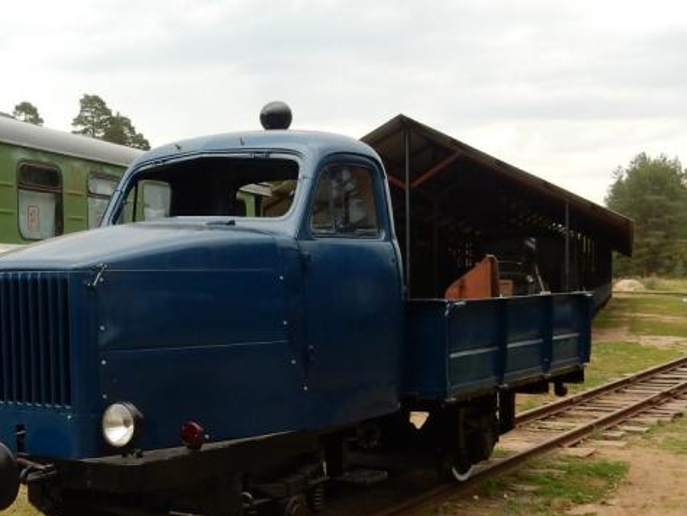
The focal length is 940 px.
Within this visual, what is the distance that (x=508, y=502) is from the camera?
821cm

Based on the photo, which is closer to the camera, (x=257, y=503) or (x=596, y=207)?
(x=257, y=503)

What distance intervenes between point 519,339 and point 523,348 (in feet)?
0.46

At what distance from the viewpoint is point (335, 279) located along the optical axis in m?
6.24

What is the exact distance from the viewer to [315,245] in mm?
6099

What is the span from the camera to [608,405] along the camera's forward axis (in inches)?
532

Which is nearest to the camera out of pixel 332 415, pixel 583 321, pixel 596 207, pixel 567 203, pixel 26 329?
pixel 26 329

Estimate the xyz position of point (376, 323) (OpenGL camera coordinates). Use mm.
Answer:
(223, -470, -6700)

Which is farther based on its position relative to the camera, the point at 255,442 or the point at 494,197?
the point at 494,197

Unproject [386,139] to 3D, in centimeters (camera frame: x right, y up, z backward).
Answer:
(64, 182, -1508)

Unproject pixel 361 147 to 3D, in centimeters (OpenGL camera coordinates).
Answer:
(12, 79, -693)

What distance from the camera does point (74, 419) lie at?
190 inches

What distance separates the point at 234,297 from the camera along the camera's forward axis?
552cm

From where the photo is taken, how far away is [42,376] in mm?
4986

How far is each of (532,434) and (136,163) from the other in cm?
643

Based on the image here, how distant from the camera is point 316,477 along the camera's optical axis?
6176 millimetres

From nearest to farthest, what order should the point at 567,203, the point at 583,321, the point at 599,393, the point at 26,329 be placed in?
the point at 26,329 < the point at 583,321 < the point at 599,393 < the point at 567,203

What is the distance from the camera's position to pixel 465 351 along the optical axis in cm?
751

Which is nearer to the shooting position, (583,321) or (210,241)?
(210,241)

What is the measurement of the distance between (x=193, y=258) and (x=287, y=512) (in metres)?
1.72

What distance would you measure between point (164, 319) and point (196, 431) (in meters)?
0.64

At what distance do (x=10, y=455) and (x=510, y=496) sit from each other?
16.4 ft

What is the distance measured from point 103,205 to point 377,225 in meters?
6.57
